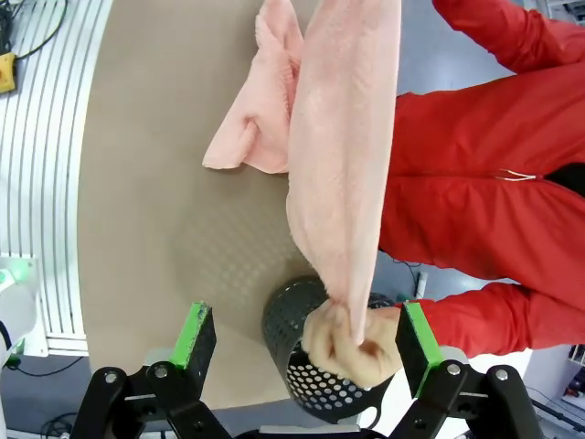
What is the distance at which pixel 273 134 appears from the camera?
1.819 feet

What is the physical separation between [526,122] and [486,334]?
0.332 meters

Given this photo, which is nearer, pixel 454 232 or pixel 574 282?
pixel 574 282

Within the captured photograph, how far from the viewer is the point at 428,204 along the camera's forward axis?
58.6 cm

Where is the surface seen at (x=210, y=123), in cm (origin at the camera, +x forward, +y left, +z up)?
(56.4, 15.0, 18.5)

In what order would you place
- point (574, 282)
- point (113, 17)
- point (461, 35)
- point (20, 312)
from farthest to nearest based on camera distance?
point (461, 35), point (20, 312), point (113, 17), point (574, 282)

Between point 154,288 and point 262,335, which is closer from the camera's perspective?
point 154,288

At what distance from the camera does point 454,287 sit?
2.326 m

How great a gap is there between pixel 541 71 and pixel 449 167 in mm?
253

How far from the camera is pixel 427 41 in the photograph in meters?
1.880

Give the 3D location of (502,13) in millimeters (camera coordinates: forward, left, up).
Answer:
(352, -317, 323)

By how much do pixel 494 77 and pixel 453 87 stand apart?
2.203ft

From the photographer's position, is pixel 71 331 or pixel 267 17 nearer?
pixel 267 17

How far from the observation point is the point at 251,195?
615mm

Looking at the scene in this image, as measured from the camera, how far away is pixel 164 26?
496 millimetres

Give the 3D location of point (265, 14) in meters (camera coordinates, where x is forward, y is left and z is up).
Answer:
(0.518, 0.052, 0.388)

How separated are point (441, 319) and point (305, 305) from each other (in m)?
0.234

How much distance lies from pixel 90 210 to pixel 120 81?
0.232 m

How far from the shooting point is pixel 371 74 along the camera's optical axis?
259 millimetres

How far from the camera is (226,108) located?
1.874 feet

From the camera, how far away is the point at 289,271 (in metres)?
0.671

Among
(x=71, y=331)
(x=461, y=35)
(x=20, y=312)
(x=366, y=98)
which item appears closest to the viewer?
(x=366, y=98)

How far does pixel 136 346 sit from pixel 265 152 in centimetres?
44.8
